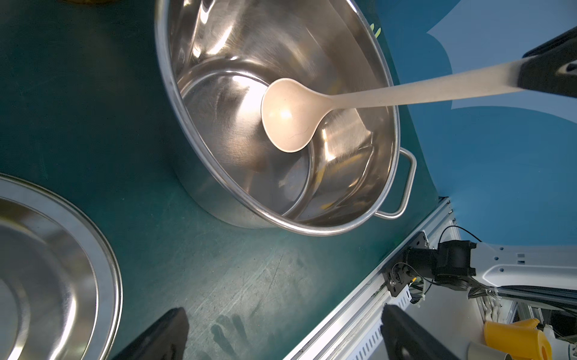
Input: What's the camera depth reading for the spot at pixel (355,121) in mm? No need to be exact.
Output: roughly 308 millimeters
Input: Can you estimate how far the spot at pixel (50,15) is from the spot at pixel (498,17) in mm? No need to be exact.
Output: roughly 788 millimeters
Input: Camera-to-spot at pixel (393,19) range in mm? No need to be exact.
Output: roughly 589 millimeters
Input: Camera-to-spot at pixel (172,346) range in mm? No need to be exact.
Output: roughly 80 millimeters
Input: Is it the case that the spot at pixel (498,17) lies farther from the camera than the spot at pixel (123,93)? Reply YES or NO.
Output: YES
